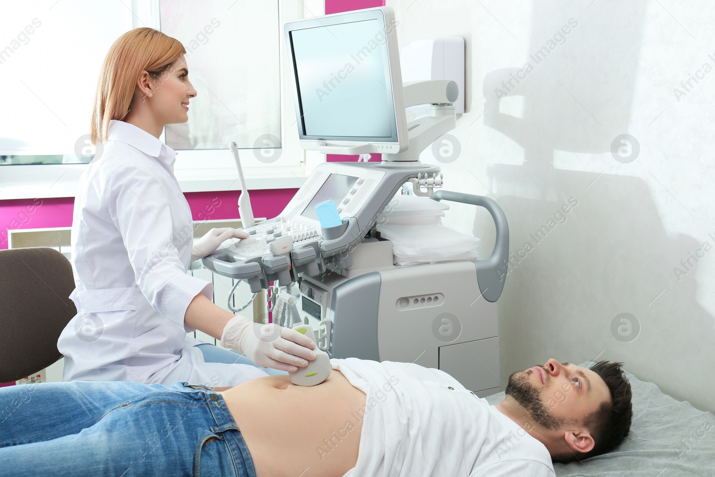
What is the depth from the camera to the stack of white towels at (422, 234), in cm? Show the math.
Edge pixels: (382, 237), (475, 237)
True size across the view ≈ 28.8 cm
Apparent size = 475 - 382 = 93 px
Focal length ≈ 520 px
Depth = focal length * true size / apparent size = 520 * 28.8 / 93 = 161.0 cm
